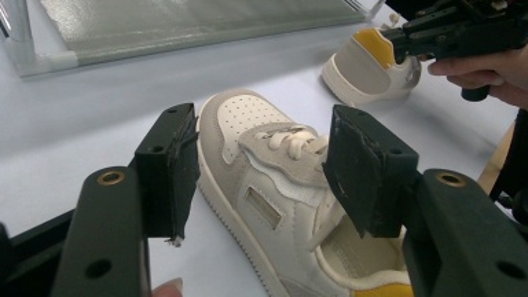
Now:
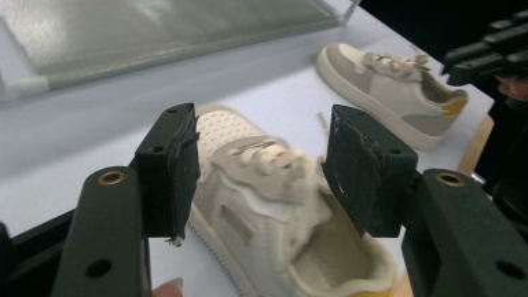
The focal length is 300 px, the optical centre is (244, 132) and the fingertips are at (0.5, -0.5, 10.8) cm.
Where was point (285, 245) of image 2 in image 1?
[315, 230]
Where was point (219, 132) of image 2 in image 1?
[246, 116]
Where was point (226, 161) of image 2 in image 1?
[254, 144]
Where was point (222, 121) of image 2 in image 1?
[249, 105]
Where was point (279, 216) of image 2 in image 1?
[310, 201]
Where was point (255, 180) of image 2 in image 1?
[285, 164]
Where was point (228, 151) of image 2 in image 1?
[257, 135]
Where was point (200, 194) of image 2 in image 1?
[225, 176]
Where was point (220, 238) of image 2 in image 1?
[244, 222]
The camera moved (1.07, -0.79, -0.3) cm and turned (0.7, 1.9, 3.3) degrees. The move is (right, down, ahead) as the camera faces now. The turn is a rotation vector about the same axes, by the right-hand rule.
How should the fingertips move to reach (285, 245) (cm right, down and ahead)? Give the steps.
Match in image 1: (315, 230)
Lens distortion: small
With the camera's turn undone = (315, 230) rotated by (-0.7, -1.9, -3.3) degrees = (310, 229)
Parallax in x = 310 - 285 = 25 px
Pixels from centre = 310 - 244 = 66 px
Depth = (focal length * move right - pixels from centre * move ahead) / parallax = (300 * 1.07 - 66 * (-0.3)) / 25 = (321 - (-19.8)) / 25 = 340.8 / 25 = 13.6 cm
Right of the camera = (x - centre x) * depth / focal length = (285 - 244) * 13.6 / 300 = 1.9 cm
Down from the camera = (y - centre y) * depth / focal length = (245 - 132) * 13.6 / 300 = 5.1 cm
Offset = (right, down, depth) - fingertips = (1.9, 5.1, 13.6) - (0.5, -0.5, 10.8) = (1.4, 5.6, 2.8) cm
Between the fingers? no
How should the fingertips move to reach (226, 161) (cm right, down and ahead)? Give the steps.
Match in image 1: (254, 144)
Lens distortion: small
With the camera's turn undone = (254, 144) rotated by (-0.7, -1.9, -3.3) degrees = (245, 147)
Parallax in x = 245 - 226 = 19 px
Pixels from centre = 245 - 244 = 1 px
Depth = (focal length * move right - pixels from centre * move ahead) / parallax = (300 * 1.07 - 1 * (-0.3)) / 19 = (321 - (-0.3)) / 19 = 321.3 / 19 = 16.9 cm
Right of the camera = (x - centre x) * depth / focal length = (226 - 244) * 16.9 / 300 = -1.0 cm
Down from the camera = (y - centre y) * depth / focal length = (161 - 132) * 16.9 / 300 = 1.6 cm
Offset = (right, down, depth) - fingertips = (-1.0, 1.6, 16.9) - (0.5, -0.5, 10.8) = (-1.5, 2.1, 6.1) cm
Between the fingers? no
